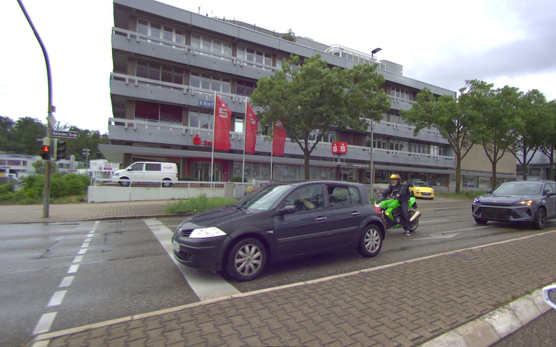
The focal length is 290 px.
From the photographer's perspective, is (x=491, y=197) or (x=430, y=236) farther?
(x=491, y=197)

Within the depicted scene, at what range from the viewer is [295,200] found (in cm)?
573

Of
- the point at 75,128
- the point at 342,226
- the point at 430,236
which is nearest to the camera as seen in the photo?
the point at 342,226

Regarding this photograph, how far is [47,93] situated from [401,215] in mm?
13816

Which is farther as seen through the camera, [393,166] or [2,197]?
[393,166]

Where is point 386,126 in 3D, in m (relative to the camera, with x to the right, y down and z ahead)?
(15.63, -6.92, 41.76)

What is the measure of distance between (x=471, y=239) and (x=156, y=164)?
21696 mm

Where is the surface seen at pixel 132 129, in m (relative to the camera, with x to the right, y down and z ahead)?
(-13.29, -3.97, 25.64)

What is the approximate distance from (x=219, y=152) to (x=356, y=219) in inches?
982

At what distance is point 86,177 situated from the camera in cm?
2076

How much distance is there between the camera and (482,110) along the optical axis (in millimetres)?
25835

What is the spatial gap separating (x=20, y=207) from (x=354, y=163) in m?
33.0

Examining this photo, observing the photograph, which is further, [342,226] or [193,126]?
[193,126]

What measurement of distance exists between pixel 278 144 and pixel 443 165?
4000 cm

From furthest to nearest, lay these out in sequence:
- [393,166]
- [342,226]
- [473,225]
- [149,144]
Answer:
[393,166] > [149,144] > [473,225] > [342,226]

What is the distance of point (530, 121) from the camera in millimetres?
28844

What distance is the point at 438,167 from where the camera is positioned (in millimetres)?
46955

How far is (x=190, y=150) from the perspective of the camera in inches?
1083

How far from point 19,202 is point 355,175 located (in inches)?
1417

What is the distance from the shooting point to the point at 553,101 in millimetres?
28010

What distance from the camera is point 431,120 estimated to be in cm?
2790

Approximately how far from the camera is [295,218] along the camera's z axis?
4.56m

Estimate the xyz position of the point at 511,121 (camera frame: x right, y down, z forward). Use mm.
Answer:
(20132, -4564, 24847)
